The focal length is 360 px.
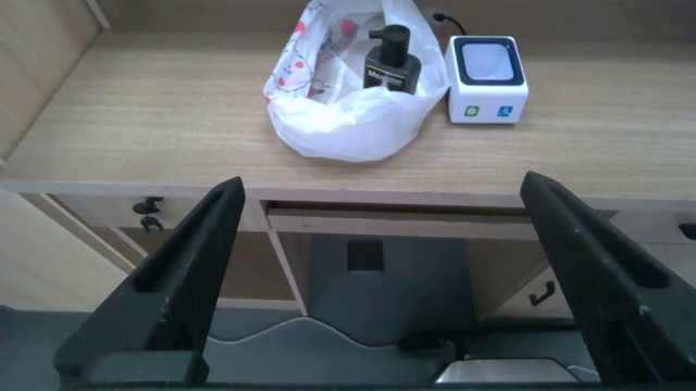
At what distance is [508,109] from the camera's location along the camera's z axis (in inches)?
19.08

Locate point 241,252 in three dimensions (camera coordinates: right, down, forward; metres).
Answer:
(-0.314, 0.141, 1.055)

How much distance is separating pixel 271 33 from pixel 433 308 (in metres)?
0.86

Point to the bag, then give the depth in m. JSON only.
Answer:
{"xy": [348, 98], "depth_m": 0.418}

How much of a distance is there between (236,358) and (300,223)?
2.150ft

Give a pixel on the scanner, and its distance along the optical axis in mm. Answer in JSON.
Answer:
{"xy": [488, 79], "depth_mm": 473}

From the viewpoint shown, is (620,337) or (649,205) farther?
(649,205)

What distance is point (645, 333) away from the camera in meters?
0.07

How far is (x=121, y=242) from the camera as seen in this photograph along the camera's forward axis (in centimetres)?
68.8

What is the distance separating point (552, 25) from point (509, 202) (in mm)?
418

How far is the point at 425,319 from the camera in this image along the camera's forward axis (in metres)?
1.07

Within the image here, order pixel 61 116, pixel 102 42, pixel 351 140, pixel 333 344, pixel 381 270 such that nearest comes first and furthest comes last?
1. pixel 351 140
2. pixel 61 116
3. pixel 102 42
4. pixel 333 344
5. pixel 381 270

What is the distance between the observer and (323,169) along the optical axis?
46.0 cm

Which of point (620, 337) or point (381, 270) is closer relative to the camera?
point (620, 337)

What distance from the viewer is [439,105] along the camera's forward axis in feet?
1.73

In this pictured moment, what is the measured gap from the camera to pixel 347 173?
458 mm

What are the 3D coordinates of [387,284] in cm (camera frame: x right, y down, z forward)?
(12.0, 24.9, 113.1)

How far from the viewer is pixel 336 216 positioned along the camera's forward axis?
21.10 inches

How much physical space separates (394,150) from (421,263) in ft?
2.55
